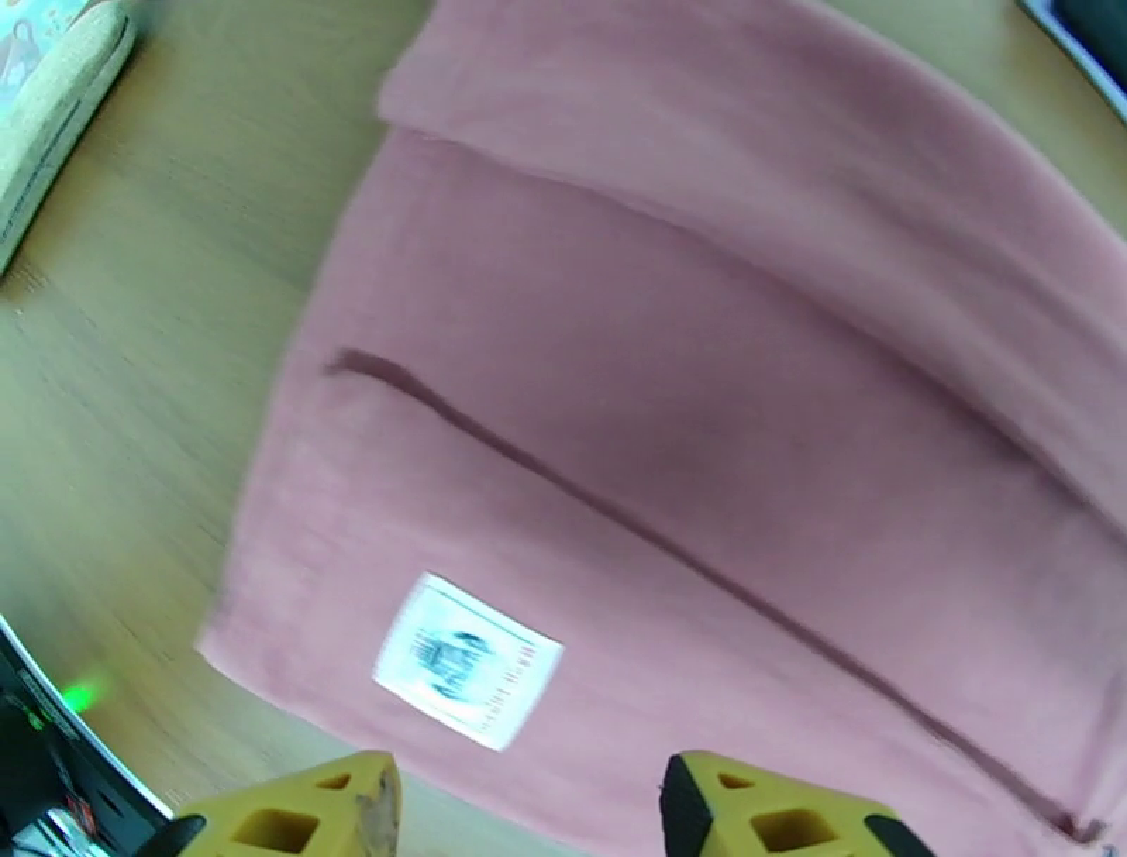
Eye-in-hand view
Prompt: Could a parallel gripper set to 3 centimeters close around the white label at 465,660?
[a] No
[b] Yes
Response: a

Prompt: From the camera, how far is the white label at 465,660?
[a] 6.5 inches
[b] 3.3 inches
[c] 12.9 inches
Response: a

